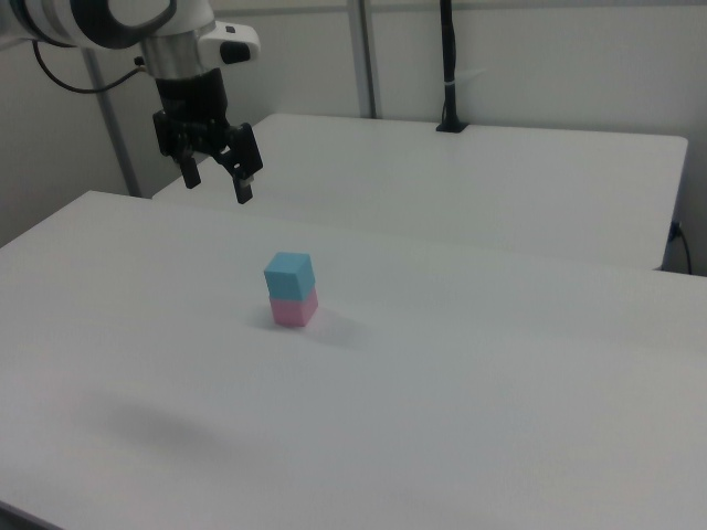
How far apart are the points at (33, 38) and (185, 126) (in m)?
0.19
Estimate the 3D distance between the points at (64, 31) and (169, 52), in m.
0.11
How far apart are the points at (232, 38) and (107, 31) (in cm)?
14.8
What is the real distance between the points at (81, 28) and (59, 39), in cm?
5.6
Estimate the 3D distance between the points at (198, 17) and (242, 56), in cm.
6.2
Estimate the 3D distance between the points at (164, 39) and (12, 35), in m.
0.15
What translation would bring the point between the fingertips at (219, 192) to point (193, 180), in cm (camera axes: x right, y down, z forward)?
-3.7, -1.8, 1.6
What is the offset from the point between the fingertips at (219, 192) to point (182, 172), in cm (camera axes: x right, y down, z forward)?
-4.8, -2.6, 0.2
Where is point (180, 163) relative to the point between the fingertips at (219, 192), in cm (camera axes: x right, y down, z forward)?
-5.0, -3.7, 0.0
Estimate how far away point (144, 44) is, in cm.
72.4
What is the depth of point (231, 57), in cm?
74.6
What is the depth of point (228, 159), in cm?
80.9
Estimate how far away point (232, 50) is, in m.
0.74
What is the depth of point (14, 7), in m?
0.66
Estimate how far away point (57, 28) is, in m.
0.64
